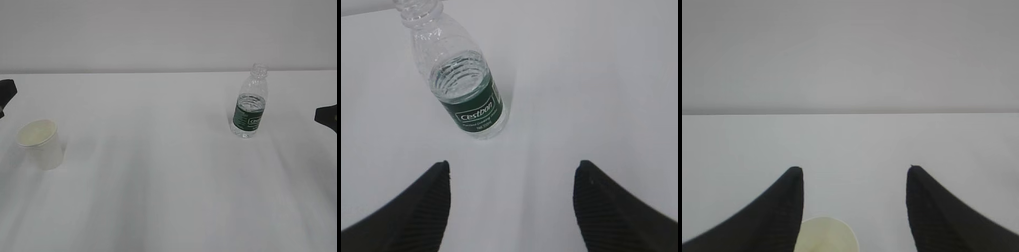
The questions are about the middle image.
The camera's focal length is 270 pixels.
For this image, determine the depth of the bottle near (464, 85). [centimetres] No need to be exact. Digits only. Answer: 25
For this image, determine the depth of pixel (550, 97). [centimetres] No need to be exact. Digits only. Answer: 33
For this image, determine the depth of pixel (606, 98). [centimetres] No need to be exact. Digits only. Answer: 31
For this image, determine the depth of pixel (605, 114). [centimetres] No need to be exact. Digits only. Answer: 30
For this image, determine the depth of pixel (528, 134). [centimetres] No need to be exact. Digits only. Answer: 31
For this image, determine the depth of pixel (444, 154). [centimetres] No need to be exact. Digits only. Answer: 32
